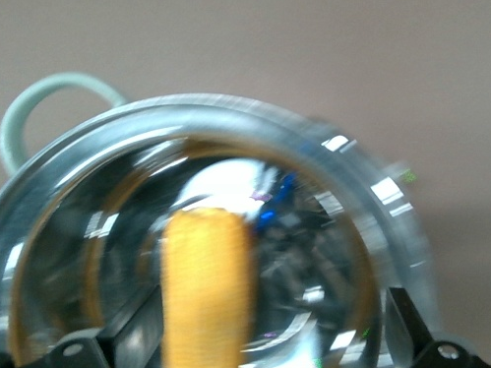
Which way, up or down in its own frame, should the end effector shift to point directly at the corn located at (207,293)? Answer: Move down.
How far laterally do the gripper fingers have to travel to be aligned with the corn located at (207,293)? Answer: Approximately 4.2 centimetres left.
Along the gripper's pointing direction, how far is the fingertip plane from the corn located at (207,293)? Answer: 4.8 centimetres along the approach axis.
